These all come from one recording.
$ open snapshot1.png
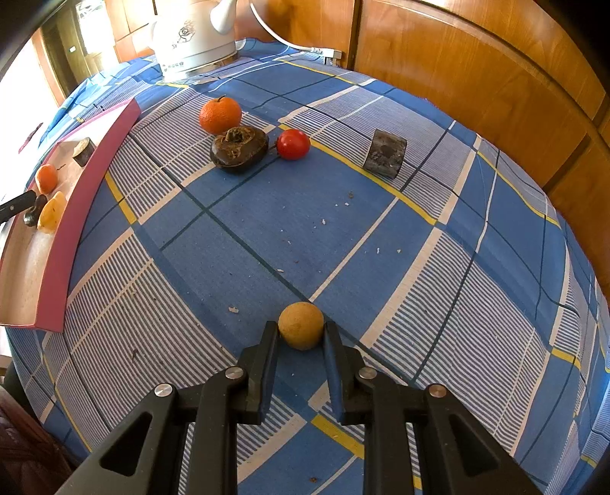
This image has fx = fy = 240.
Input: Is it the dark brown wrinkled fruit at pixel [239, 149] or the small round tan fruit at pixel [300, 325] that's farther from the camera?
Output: I'd go with the dark brown wrinkled fruit.
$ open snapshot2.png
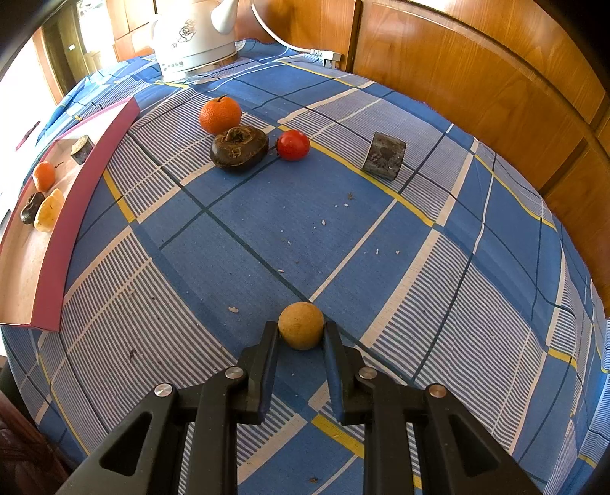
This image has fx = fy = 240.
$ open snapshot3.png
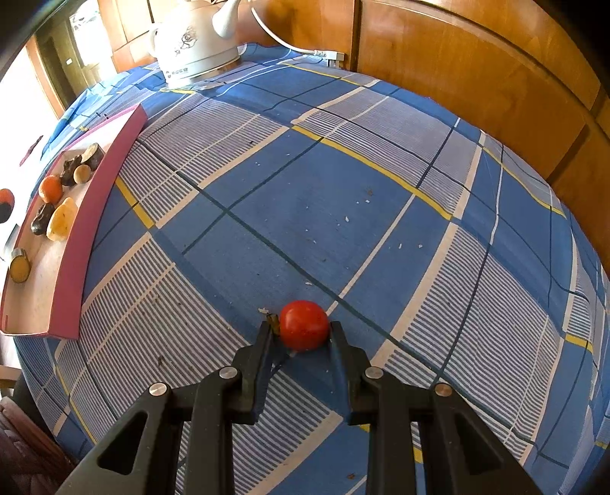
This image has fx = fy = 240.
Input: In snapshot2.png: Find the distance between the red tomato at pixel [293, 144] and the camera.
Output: It's 163mm away.
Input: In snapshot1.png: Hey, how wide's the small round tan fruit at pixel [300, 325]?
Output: It's about 23mm across.
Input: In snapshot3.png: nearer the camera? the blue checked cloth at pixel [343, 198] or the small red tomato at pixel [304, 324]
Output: The small red tomato is the nearer one.
